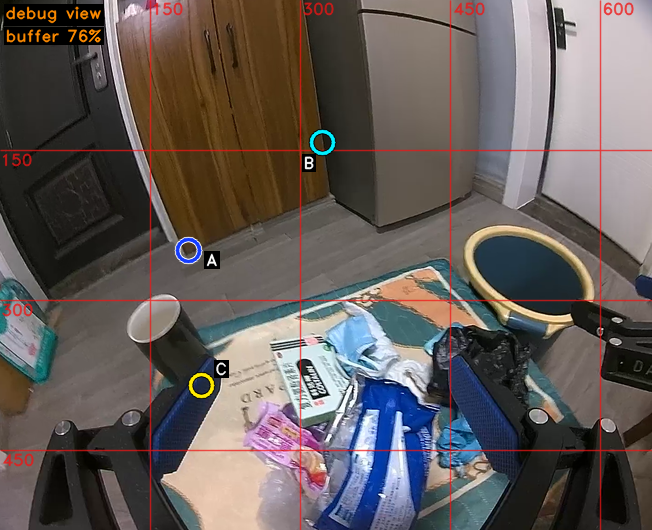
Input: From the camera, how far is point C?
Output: 3.5 inches
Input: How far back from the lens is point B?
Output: 38.2 inches
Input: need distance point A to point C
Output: 37.1 inches
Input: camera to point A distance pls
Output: 36.1 inches
